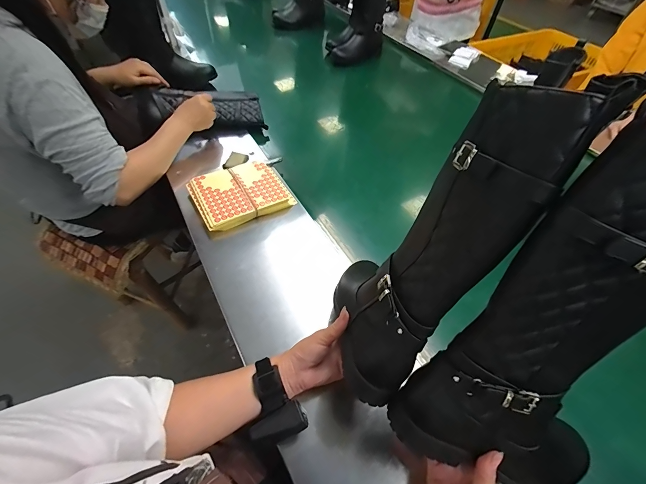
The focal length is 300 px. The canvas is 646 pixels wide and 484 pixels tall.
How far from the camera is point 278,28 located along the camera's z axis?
1461mm

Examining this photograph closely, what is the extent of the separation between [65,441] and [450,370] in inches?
13.39

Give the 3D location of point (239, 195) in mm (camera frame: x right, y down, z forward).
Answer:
(-182, -101, 659)

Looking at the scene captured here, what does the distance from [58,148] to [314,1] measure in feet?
4.599

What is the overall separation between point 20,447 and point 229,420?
215 mm

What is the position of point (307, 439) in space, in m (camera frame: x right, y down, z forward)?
(-0.022, 0.284, 0.435)

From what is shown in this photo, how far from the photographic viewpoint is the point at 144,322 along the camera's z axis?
1.280 meters

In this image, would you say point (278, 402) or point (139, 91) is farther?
point (139, 91)

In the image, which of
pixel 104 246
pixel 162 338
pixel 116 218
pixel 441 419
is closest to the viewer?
pixel 441 419

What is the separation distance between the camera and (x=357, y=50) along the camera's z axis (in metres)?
1.240

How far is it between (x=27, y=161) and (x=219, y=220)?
0.382 metres

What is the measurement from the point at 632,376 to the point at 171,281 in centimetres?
153.5

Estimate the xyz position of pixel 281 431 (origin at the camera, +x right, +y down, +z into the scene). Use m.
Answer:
(-0.052, 0.237, 0.378)

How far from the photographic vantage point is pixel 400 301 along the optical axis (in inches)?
13.26

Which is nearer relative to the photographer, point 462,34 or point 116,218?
point 116,218

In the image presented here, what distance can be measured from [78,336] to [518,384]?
2386mm

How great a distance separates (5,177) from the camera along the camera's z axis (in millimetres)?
611

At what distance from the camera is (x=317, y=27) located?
1.552 meters

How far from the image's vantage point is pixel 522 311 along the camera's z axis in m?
0.262

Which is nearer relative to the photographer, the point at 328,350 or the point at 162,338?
the point at 328,350

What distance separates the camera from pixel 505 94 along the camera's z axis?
0.818 feet

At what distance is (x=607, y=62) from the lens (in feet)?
3.332

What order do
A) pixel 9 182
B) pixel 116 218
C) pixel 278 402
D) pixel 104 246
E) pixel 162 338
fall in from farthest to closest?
pixel 162 338 → pixel 104 246 → pixel 116 218 → pixel 9 182 → pixel 278 402
